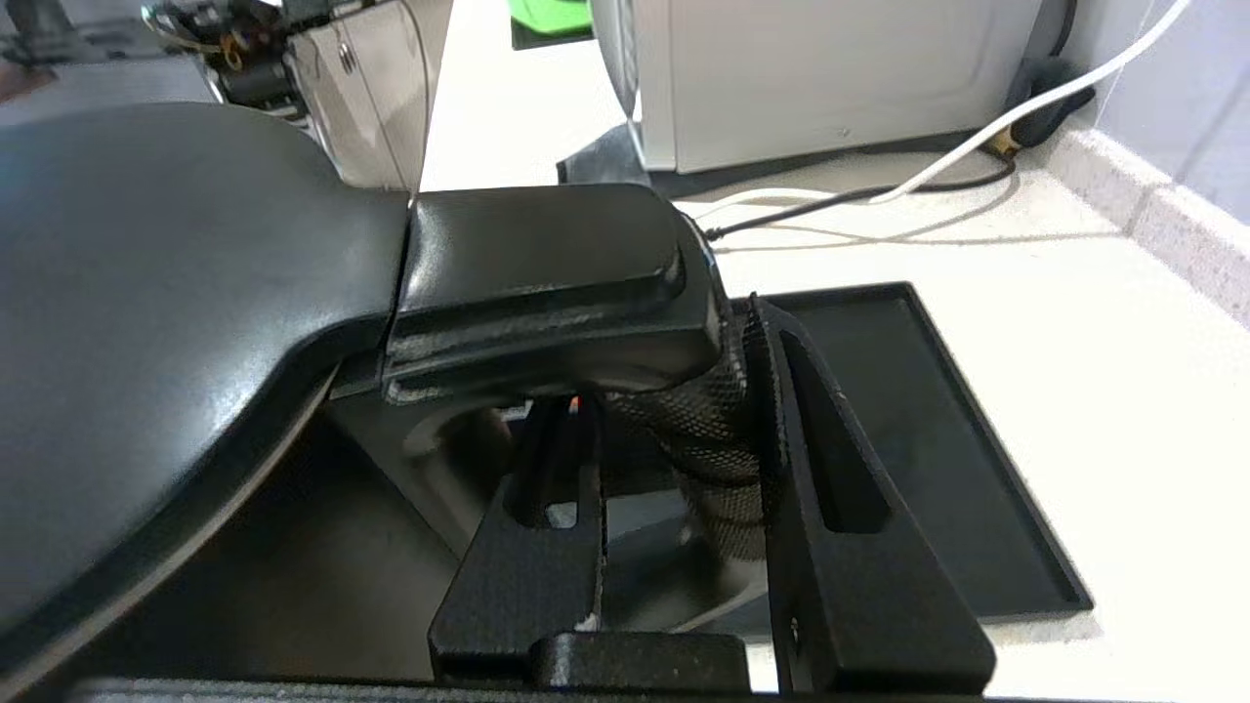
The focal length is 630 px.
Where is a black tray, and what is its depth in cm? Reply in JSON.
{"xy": [928, 430], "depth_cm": 38.5}
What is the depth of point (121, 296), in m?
0.07
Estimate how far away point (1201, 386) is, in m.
0.39
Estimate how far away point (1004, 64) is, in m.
0.55
